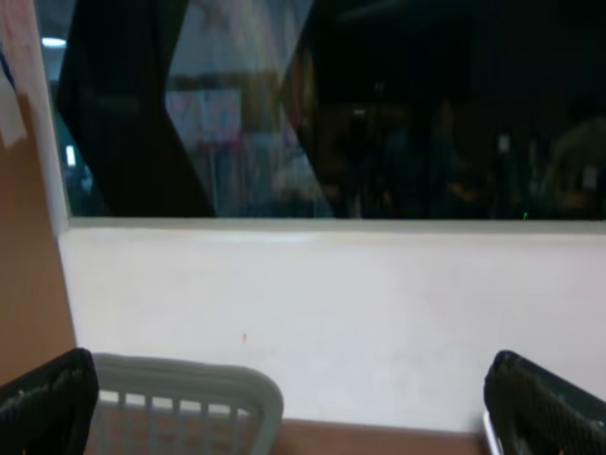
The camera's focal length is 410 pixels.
Fingertips to the grey basket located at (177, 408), what's the distance (cm)? Tell me briefly.
43.1 centimeters.
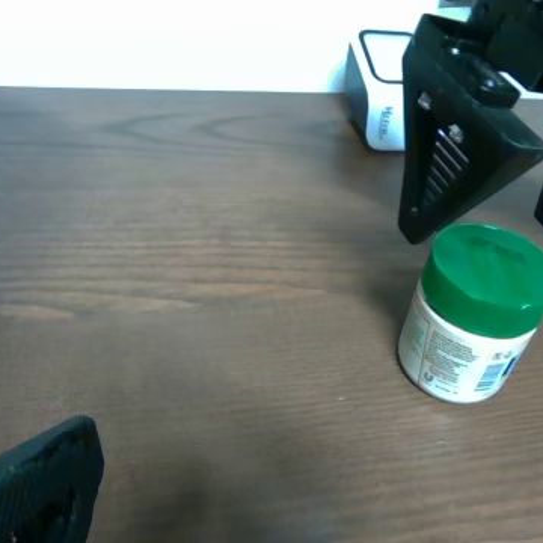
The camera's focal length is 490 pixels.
Fingertips to the jar, what's the distance (cm)? Tell me briefly.
16.6 centimeters.
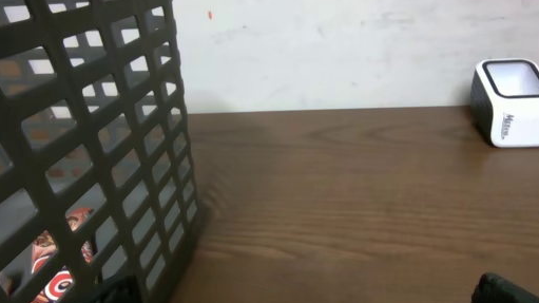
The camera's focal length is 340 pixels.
Fingertips to the grey basket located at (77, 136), what's the distance (cm)? Tell me briefly.
13.3 centimeters.
